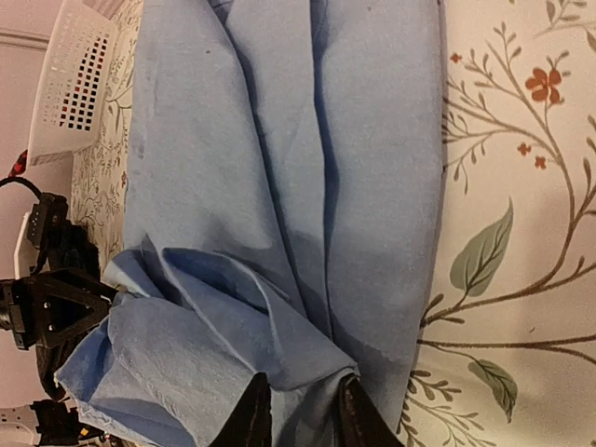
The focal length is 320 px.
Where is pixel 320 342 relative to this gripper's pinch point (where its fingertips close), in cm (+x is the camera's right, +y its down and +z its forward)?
(0.6, -1.2, 0.9)

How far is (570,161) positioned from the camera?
0.229 ft

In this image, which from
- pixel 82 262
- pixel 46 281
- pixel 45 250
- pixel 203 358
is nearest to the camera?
pixel 203 358

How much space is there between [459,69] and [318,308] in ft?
0.34

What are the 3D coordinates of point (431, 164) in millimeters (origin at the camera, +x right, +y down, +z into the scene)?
(43, -19, 95)

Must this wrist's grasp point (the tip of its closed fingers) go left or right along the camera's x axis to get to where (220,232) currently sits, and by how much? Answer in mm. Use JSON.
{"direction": "left", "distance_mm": 37}

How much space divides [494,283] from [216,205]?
0.388ft

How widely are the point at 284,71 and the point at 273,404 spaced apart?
0.13 metres

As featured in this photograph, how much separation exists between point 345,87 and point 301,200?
0.155ft

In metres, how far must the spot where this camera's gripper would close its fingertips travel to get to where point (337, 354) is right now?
0.01

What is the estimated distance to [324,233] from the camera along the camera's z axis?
0.395 feet

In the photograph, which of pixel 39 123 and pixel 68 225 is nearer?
pixel 39 123

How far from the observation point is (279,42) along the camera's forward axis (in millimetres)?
127

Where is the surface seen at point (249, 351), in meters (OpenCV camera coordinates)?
(-0.018, 0.046, 0.106)

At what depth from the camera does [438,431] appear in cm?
9.4

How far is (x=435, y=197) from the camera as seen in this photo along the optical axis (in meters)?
0.10

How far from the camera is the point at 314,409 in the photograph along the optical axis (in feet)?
0.30

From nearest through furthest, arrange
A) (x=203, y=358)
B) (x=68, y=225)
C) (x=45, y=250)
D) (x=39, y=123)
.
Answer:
1. (x=203, y=358)
2. (x=45, y=250)
3. (x=39, y=123)
4. (x=68, y=225)

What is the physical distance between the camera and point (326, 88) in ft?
0.38

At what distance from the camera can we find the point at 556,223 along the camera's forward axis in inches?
2.89

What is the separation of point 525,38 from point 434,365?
0.12 m

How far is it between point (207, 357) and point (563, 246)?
136mm

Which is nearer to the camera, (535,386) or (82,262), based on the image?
(535,386)

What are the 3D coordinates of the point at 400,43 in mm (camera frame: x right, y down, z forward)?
(36, -64, 97)

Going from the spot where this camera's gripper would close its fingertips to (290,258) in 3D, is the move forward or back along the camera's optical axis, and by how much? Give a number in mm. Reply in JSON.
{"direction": "forward", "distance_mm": 32}

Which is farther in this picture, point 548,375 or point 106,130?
point 106,130

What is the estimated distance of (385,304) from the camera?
105 mm
